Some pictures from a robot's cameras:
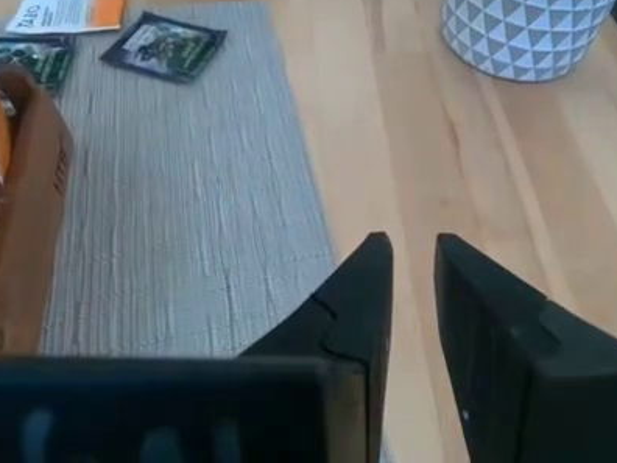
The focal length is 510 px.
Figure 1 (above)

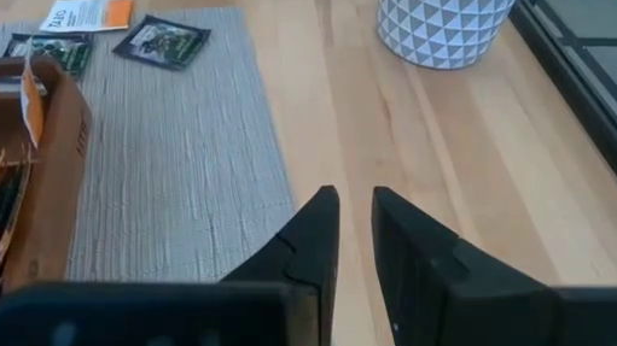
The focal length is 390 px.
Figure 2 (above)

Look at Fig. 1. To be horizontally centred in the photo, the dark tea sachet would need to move right.
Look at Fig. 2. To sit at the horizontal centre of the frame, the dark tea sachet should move right.
